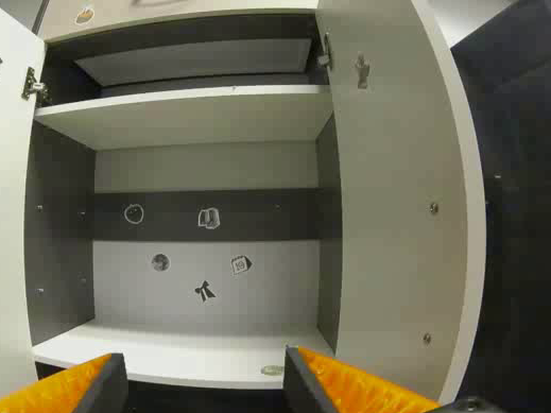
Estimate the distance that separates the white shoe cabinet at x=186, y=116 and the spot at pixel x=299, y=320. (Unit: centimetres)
Approximately 50.6 cm
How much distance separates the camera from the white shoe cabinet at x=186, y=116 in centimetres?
Approximately 54.4 cm
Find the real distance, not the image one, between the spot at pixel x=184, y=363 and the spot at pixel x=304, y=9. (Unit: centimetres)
Approximately 67.0 cm
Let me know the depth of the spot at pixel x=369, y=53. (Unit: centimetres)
Approximately 30.7 cm
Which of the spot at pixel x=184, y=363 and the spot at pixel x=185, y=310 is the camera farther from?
The spot at pixel x=185, y=310
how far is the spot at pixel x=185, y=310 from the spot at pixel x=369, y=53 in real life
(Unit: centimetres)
Approximately 62.5 cm
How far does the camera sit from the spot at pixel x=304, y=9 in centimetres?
Approximately 47.6 cm
